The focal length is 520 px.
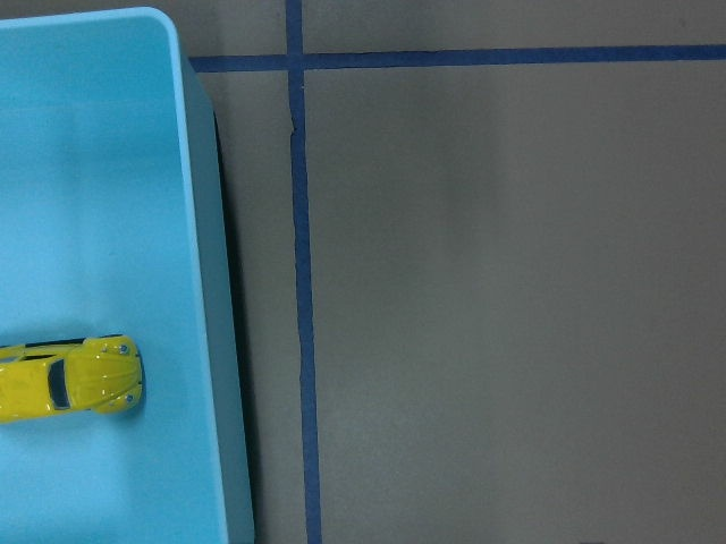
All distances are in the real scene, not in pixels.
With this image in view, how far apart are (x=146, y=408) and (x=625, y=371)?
0.324 meters

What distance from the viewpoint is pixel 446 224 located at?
0.352 meters

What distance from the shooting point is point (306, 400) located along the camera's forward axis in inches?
13.88

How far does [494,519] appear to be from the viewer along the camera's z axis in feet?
1.179

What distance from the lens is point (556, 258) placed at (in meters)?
0.355

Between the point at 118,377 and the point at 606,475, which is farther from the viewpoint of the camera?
the point at 606,475

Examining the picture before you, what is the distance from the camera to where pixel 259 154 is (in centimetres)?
34.6

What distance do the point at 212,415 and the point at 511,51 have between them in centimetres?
29.2

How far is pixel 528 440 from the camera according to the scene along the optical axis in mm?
358

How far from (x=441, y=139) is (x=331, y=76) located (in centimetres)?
8.4

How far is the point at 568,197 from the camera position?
1.161ft

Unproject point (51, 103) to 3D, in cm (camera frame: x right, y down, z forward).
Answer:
(-20.1, -10.7, 33.6)

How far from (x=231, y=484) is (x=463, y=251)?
0.660 feet

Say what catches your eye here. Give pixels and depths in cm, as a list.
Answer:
- bin wall (221, 374): 28.3 cm

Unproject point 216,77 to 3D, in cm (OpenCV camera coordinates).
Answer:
(-9.7, -12.6, 34.3)

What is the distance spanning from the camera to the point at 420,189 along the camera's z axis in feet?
1.149
